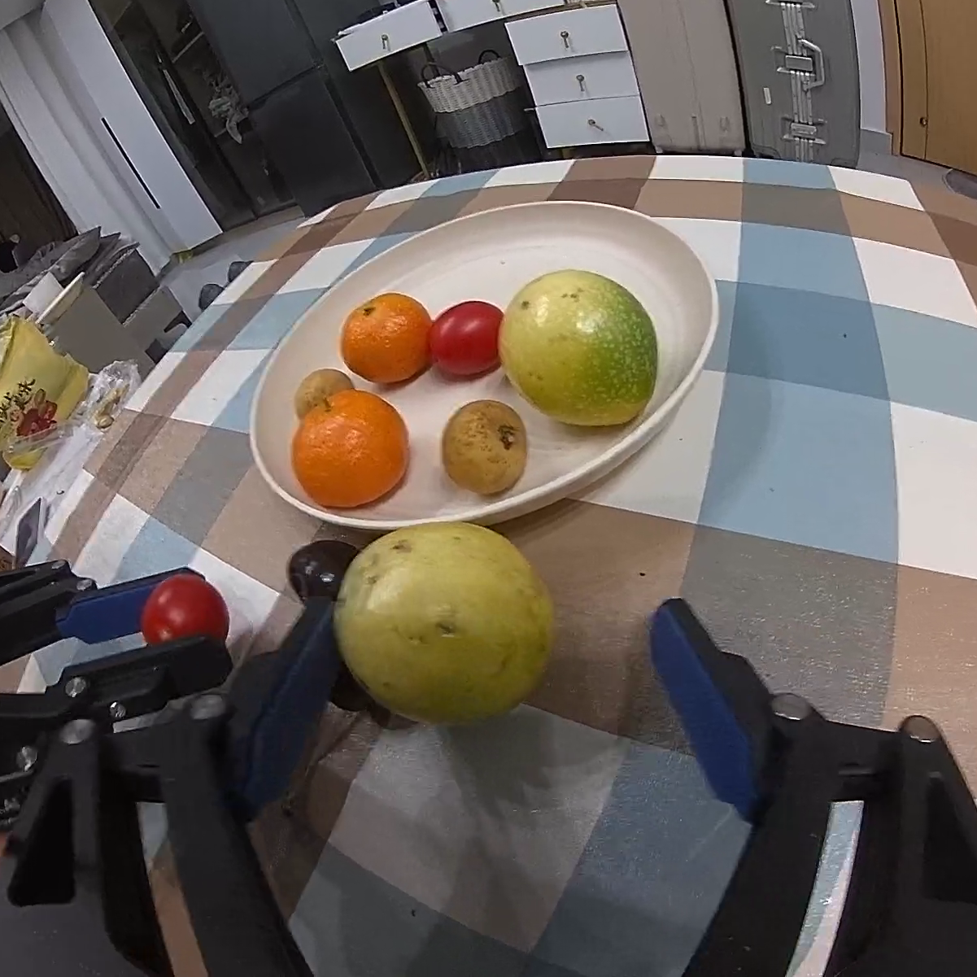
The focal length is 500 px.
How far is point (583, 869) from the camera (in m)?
0.09
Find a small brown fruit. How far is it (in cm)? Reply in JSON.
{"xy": [485, 442], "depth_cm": 14.3}
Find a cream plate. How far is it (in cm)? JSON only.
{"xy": [485, 255], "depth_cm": 25.2}
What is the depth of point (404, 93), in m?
1.51
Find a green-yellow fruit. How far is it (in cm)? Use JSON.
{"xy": [440, 615], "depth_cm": 9.4}
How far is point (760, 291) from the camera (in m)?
0.19
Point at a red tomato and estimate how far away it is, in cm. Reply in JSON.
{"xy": [463, 336], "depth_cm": 18.2}
